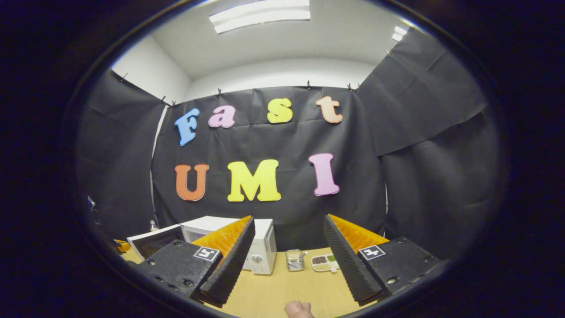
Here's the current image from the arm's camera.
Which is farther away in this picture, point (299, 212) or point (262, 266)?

point (299, 212)

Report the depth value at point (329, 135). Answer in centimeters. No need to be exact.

94cm

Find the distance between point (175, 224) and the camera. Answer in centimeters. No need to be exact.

81cm

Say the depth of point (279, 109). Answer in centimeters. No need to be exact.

100cm

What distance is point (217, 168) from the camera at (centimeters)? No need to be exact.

91cm

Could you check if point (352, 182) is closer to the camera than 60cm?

no

